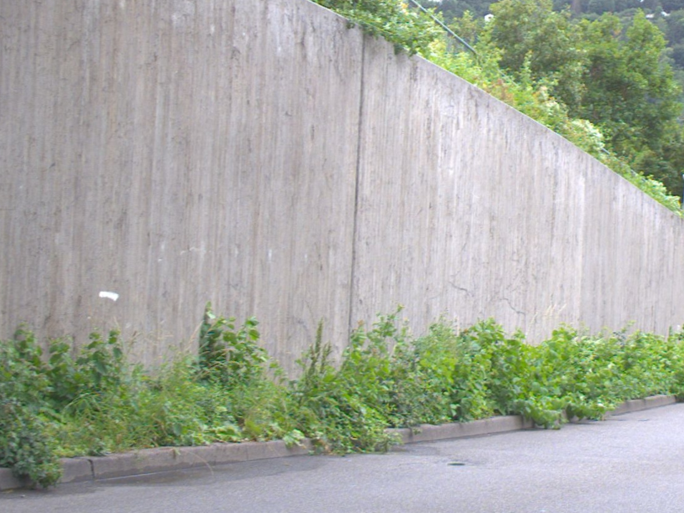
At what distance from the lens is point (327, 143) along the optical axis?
19.1m

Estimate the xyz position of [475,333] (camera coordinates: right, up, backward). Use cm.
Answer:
(140, -80, -2238)

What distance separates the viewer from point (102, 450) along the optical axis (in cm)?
1370

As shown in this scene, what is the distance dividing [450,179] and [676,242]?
15.3 metres

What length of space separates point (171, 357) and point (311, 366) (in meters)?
2.60

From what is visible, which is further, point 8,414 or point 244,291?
point 244,291

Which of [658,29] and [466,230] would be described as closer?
[466,230]

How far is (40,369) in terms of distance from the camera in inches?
493

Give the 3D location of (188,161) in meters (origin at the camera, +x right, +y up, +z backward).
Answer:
(-1.20, 0.74, -16.75)

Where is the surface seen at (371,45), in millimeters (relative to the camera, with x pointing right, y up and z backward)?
(270, 1952, -19885)

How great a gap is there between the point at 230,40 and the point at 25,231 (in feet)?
10.5

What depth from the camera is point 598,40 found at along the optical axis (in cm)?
5083

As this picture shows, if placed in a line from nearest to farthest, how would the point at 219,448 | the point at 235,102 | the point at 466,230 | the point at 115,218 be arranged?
the point at 219,448
the point at 115,218
the point at 235,102
the point at 466,230

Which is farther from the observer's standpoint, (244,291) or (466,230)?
(466,230)

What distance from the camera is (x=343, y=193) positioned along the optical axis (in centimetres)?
1945

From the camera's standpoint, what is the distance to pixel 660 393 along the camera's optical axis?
84.2 ft

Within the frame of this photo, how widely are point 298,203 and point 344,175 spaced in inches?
38.5

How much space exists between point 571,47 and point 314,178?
32.4 metres

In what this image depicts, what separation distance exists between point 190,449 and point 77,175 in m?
2.29

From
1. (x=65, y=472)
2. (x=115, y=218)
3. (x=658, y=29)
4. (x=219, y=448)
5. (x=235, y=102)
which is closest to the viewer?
(x=65, y=472)

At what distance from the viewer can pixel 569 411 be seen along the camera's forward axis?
2057 centimetres

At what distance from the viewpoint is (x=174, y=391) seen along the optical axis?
16.2m

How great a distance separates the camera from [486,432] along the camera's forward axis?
18.8m
